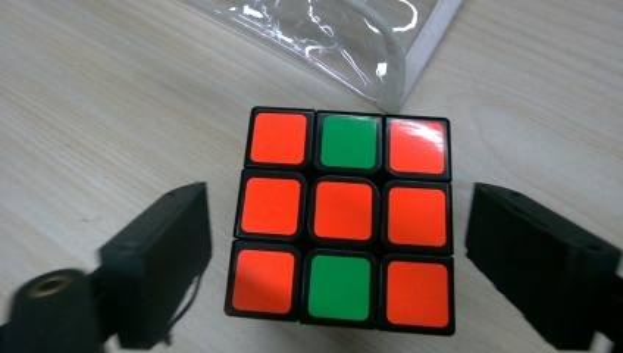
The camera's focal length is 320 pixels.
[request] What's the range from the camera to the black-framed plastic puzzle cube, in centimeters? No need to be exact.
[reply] Approximately 8 cm
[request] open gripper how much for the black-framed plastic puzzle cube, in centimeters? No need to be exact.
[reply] Approximately 5 cm
